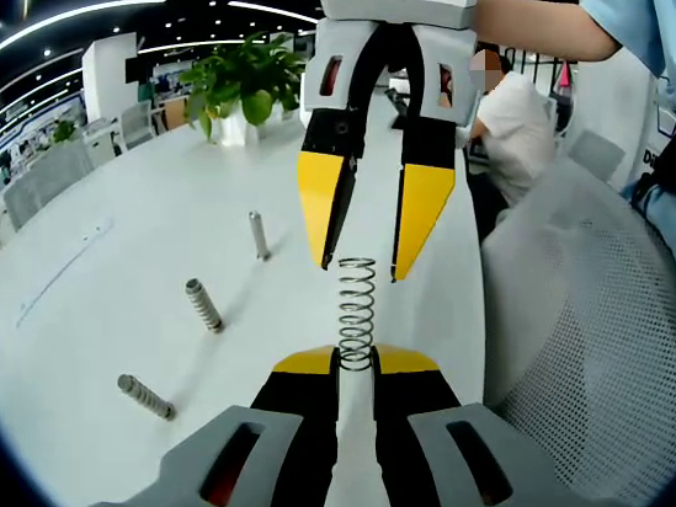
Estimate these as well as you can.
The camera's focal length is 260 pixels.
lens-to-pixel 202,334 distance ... 20.7 cm
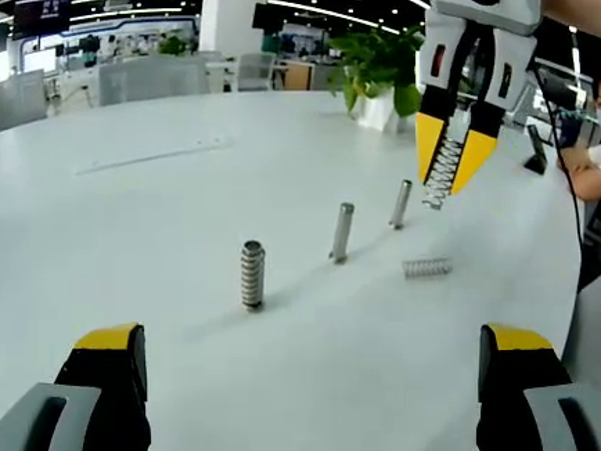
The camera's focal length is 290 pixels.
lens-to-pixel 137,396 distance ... 6.6 cm
